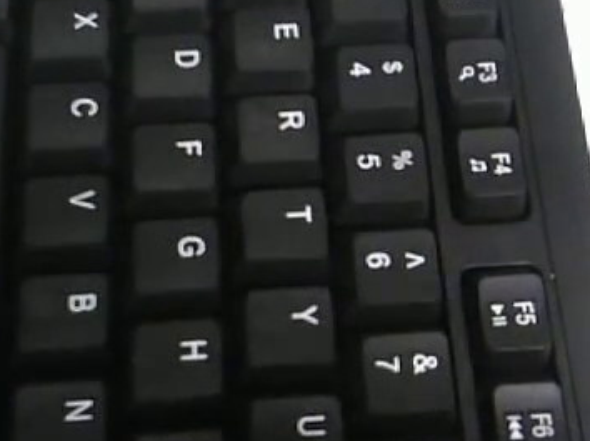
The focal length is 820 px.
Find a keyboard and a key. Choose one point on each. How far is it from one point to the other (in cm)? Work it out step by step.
Keyboard: at (170, 220), depth ≈ 14.4 cm
Key: at (59, 420), depth ≈ 13.2 cm
Gap in the image plane ≈ 3.7 cm
Depth gap = 14.4 - 13.2 = 1.2 cm
Straight-line distance = sqrt(gap in the image plane^2 + depth gap^2) = sqrt(3.7^2 + 1.2^2) = 3.9 cm
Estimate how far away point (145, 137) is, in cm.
14.8
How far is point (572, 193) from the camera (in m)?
0.15
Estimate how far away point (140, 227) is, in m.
0.14
